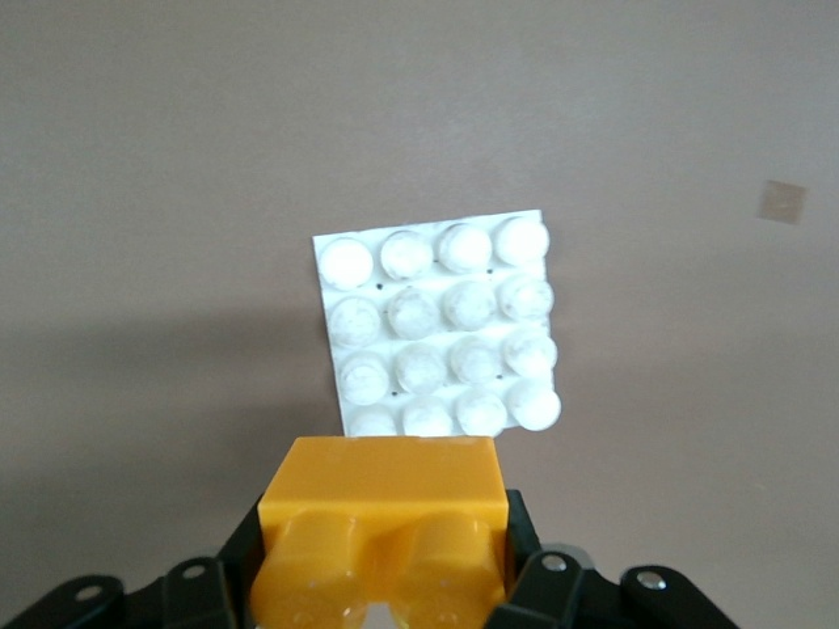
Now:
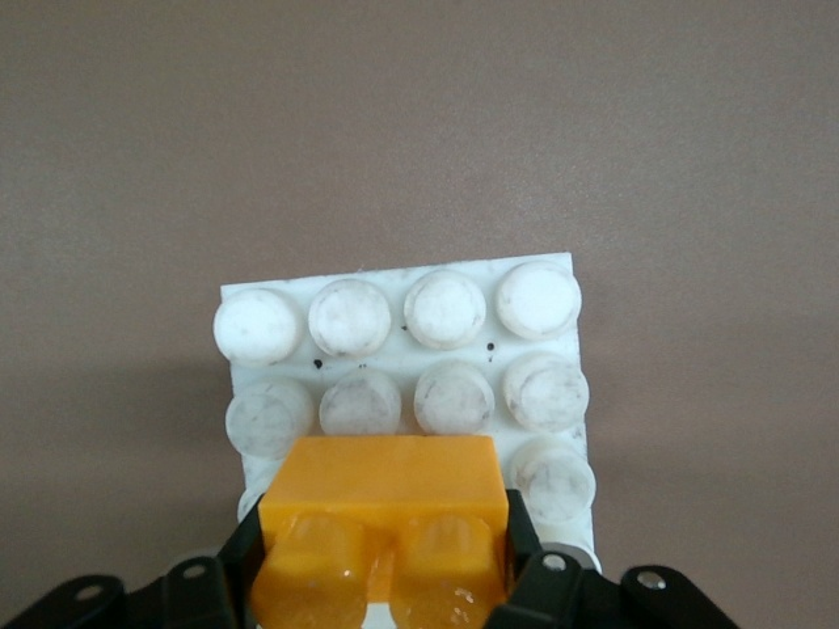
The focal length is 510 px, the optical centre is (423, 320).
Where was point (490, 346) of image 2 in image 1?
[490, 271]
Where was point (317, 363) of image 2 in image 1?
[380, 287]
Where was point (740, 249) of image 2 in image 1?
[641, 205]
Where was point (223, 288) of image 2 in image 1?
[314, 238]
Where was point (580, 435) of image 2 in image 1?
[545, 325]
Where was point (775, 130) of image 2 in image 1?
[664, 129]
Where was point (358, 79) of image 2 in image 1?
[402, 93]
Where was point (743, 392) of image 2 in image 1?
[642, 295]
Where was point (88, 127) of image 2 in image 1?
[214, 126]
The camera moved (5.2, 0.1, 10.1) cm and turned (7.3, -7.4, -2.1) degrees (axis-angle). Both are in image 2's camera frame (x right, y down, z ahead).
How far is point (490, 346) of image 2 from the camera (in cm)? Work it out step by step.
Match in image 1: (490, 271)
Lens distortion: small
Corrected for the turn = (490, 271) rotated by (-7.3, 7.4, 2.1) degrees = (559, 340)
Shift in x = 559 − 490 = 69 px
Pixels from centre = 559 − 423 = 136 px
Depth = (focal length × move right − pixels from centre × move ahead) ÷ shift = (510 × 5.2 − 136 × 10.1) ÷ 69 = (2652 − 1373.6) ÷ 69 = 1278.4 ÷ 69 = 18.5 cm
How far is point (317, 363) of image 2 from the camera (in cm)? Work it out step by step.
Match in image 1: (380, 287)
Lens distortion: small
Corrected for the turn = (380, 287) rotated by (-7.3, 7.4, 2.1) degrees = (446, 352)
Shift in x = 446 − 317 = 129 px
Pixels from centre = 446 − 423 = 23 px
Depth = (focal length × move right − pixels from centre × move ahead) ÷ shift = (510 × 5.2 − 23 × 10.1) ÷ 129 = (2652 − 232.3) ÷ 129 = 2419.7 ÷ 129 = 18.8 cm
